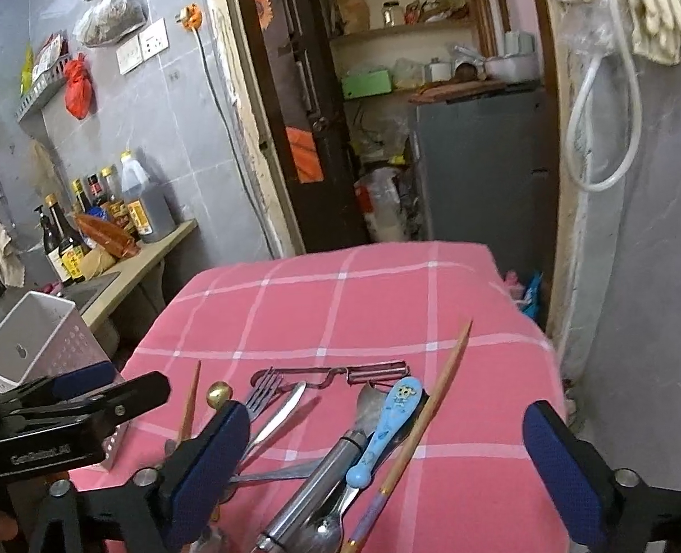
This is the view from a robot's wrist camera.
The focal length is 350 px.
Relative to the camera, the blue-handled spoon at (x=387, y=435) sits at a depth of 8.1 in.
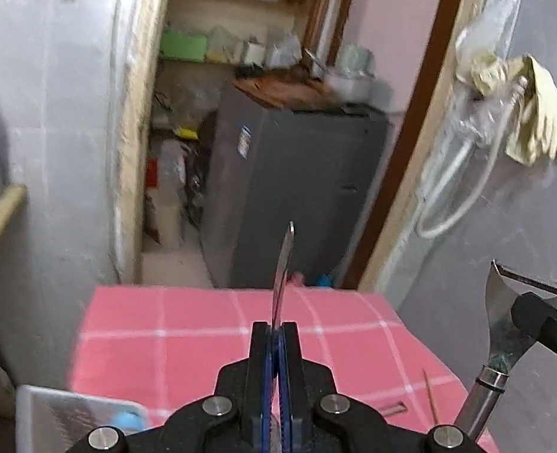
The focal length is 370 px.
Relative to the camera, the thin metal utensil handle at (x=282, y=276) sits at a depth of 5.4 in.
